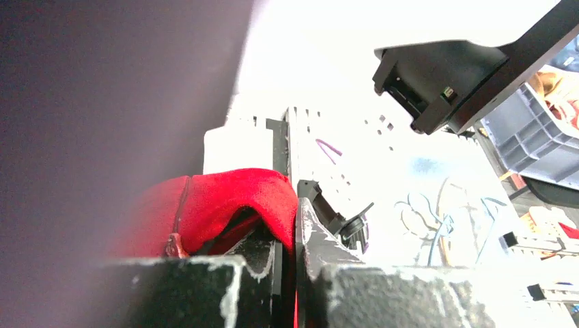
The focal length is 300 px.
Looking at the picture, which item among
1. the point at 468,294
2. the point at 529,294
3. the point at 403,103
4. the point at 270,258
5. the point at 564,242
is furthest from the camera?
the point at 564,242

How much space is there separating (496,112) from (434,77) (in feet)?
2.969

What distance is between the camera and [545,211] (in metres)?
0.770

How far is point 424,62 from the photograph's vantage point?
206 mm

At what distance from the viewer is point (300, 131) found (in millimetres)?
657

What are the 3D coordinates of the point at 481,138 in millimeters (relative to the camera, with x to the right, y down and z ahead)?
(573, -82, 898)

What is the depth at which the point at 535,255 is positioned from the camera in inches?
26.13

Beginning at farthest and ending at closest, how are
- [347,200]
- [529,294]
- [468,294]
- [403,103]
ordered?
[529,294] > [347,200] > [403,103] > [468,294]

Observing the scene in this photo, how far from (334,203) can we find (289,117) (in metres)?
0.325

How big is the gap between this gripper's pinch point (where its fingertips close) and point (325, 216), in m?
0.286

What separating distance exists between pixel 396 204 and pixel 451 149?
0.990 feet

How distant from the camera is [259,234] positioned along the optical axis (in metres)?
0.095

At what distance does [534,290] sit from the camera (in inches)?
23.50

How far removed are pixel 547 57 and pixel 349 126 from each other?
1.832 ft

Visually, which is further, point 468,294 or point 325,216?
point 325,216

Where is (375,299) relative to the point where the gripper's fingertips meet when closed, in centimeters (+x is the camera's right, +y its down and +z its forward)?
(1.1, -0.4, -11.8)

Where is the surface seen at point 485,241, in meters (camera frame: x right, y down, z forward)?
(0.402, 0.160, 0.613)

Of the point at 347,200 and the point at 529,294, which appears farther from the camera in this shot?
the point at 529,294

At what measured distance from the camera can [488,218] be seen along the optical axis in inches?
26.96

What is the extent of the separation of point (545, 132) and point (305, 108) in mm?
635

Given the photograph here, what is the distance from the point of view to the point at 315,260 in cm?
7.3

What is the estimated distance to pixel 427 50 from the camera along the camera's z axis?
20.0 cm

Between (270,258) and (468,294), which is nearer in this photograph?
(468,294)

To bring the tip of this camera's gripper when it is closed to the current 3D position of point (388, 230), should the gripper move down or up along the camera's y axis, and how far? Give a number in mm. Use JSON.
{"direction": "down", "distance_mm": 110}

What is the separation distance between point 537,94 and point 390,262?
689mm

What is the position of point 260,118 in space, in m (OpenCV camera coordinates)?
(-0.075, -0.103, 0.657)

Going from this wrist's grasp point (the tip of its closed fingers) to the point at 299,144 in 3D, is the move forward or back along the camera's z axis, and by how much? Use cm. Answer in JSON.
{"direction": "forward", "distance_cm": 48.5}
